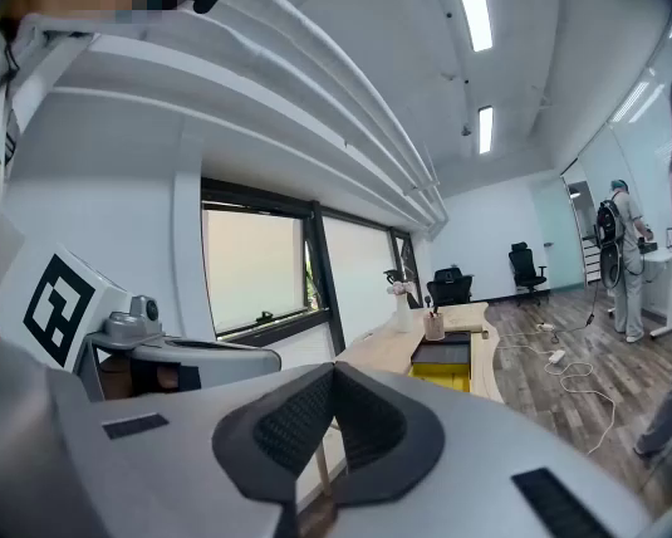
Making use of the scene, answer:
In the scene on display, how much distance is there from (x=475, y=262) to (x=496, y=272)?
0.500 metres

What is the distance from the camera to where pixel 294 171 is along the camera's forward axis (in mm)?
1051

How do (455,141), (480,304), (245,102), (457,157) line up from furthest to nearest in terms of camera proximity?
(457,157)
(455,141)
(480,304)
(245,102)

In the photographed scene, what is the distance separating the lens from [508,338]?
1.810 meters

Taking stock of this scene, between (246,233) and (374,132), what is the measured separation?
1.107 metres

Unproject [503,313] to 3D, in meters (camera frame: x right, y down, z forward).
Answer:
(2.890, 0.769, 2.622)

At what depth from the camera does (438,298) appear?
2.116 m

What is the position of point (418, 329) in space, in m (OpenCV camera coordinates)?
(0.512, 0.376, 1.090)

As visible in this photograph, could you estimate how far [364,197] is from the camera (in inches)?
66.37

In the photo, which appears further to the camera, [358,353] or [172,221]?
[358,353]

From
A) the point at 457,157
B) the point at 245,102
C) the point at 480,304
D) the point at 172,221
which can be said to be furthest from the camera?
the point at 457,157

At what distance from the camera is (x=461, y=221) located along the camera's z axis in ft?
12.105

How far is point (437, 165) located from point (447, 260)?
217.6 cm

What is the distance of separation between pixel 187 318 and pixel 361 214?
187.3cm

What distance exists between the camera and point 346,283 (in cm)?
181.5

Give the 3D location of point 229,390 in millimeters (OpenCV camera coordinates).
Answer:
(-42, 48, 62)

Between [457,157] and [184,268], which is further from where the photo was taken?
[457,157]

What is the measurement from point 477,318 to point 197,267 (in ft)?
4.470

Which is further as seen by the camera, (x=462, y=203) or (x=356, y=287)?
(x=462, y=203)

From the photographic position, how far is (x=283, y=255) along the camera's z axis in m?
1.391

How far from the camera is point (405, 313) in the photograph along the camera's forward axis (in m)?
1.097

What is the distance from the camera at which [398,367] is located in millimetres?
700

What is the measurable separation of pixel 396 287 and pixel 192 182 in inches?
44.61
